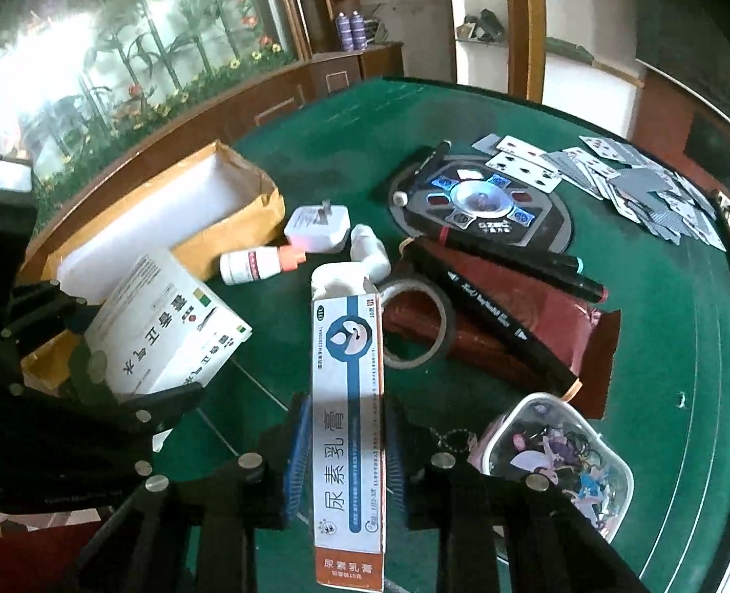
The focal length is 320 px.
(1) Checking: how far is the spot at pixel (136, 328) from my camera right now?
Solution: The camera is 0.128 m from the spot at pixel (136, 328).
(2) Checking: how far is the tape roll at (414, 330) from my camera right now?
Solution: The camera is 0.195 m from the tape roll at (414, 330).
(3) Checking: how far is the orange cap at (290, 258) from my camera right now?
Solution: The camera is 0.249 m from the orange cap at (290, 258).
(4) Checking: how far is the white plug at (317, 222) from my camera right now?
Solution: The camera is 0.256 m from the white plug at (317, 222).
